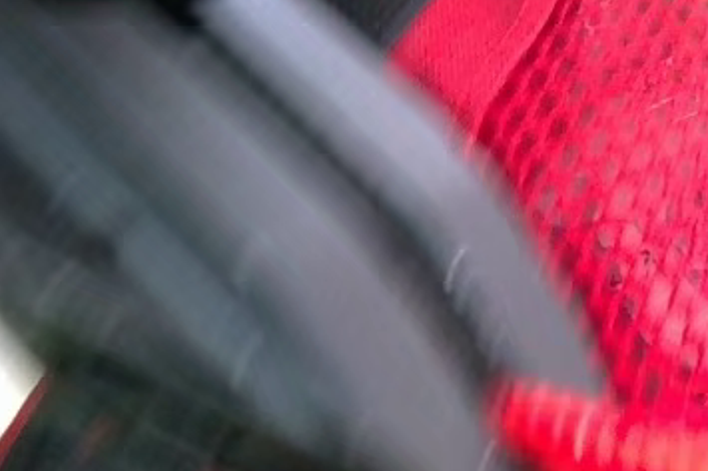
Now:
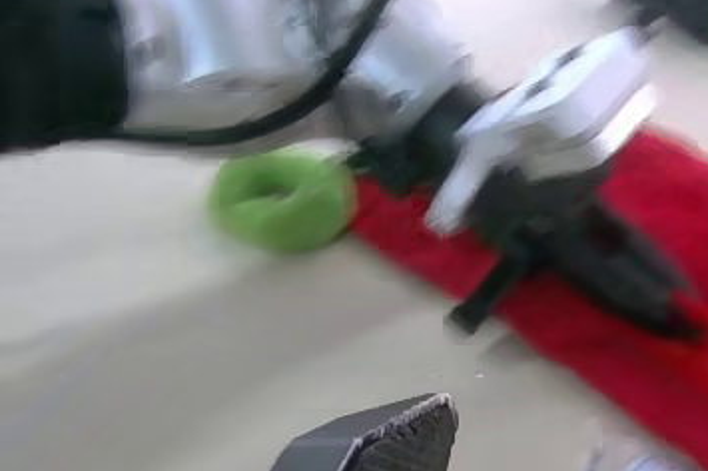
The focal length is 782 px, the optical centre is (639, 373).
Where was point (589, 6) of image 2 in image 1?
out of view
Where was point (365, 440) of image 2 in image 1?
on the gripper
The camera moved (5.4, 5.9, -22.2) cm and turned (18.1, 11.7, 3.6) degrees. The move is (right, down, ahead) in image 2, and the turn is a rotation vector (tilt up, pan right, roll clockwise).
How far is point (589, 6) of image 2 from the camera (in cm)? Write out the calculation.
Same point in image 1: out of view, so can't triangulate
Depth ≈ 68.3 cm
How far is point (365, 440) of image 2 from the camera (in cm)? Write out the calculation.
Same point in image 1: it moves with the camera, so can't triangulate
Depth ≈ 7.7 cm
